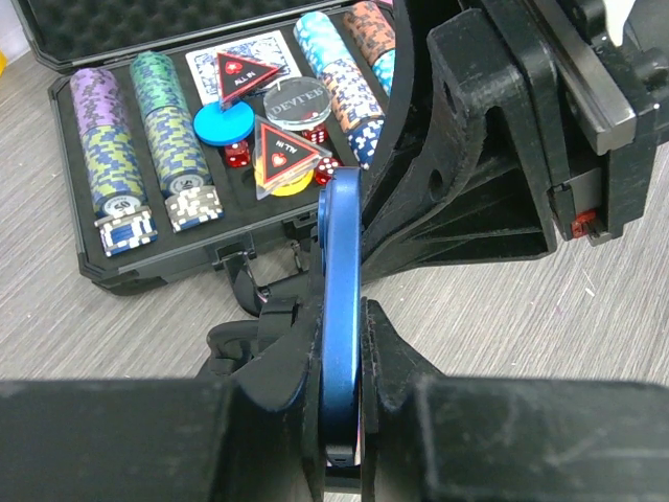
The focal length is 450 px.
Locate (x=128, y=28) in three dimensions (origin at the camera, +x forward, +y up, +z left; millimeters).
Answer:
(430, 210, 195)

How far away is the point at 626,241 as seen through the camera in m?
0.406

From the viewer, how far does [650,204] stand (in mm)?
424

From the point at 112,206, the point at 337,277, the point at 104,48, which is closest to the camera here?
the point at 337,277

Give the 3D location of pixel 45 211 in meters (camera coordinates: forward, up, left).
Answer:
(0.410, 0.035, 0.259)

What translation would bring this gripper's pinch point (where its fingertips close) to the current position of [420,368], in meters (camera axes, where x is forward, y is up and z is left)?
(-0.060, -0.005, -0.015)

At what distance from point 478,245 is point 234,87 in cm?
29.1

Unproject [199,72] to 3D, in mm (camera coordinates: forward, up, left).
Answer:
(405, 159, 120)

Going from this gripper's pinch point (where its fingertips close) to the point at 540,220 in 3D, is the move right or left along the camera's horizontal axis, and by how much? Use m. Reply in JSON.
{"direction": "right", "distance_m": 0.061}

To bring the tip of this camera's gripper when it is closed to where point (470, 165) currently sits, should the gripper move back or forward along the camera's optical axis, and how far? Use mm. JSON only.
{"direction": "back", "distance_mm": 46}

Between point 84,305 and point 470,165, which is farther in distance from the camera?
point 84,305

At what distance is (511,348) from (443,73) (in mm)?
319

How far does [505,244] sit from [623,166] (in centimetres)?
6.5

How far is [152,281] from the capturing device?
0.358m

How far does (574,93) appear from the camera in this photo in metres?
0.081

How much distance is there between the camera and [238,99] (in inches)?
15.26

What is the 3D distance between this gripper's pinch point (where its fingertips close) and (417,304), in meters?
0.239

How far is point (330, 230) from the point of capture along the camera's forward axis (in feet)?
0.353

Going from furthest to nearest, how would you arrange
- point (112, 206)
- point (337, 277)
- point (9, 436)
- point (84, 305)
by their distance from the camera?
point (84, 305) > point (112, 206) > point (337, 277) > point (9, 436)

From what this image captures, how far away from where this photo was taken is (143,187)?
0.362 meters

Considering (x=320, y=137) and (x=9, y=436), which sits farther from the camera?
(x=320, y=137)

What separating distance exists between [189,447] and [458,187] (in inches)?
3.81

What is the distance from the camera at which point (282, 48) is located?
1.375 feet

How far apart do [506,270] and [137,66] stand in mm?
368

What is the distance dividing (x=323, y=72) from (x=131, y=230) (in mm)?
211

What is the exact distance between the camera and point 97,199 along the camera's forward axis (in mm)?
341
